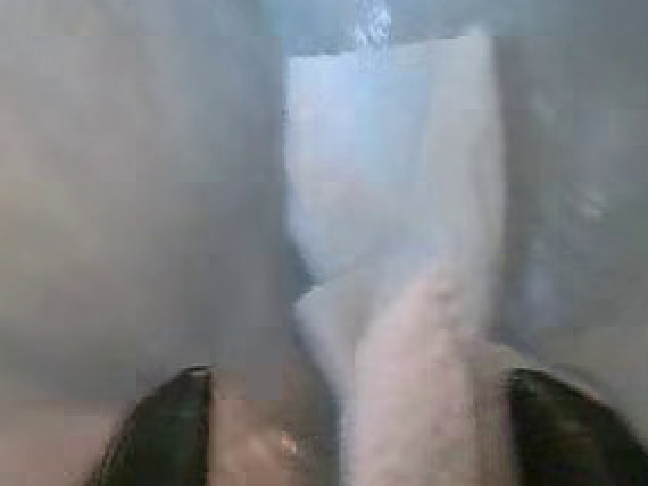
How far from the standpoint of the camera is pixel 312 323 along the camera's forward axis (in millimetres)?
106

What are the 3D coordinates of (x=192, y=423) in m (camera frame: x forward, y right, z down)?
(0.085, -0.012, 0.017)

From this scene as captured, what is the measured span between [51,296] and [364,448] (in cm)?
4.6

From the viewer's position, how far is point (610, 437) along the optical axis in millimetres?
86

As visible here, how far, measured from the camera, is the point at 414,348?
3.98 inches

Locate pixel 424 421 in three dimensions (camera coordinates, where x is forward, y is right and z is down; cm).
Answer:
(9.4, 1.0, 1.8)

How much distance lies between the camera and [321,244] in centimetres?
11.8

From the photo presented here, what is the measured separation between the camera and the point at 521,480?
9.7cm

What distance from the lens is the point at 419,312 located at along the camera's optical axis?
10.6cm

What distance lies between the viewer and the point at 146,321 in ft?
0.37

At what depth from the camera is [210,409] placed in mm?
87

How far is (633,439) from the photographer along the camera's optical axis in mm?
83

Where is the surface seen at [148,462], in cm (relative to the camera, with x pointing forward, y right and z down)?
(8.4, -1.6, 2.0)
